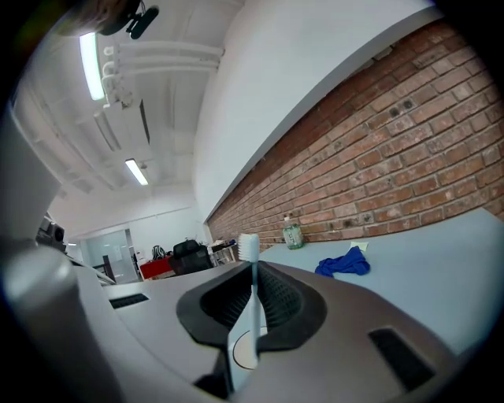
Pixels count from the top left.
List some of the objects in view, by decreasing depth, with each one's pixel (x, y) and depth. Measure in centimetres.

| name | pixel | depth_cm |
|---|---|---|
| black office chair | [189, 256] | 142.9 |
| clear plastic bottle | [293, 236] | 69.3 |
| blue cloth | [353, 261] | 28.5 |

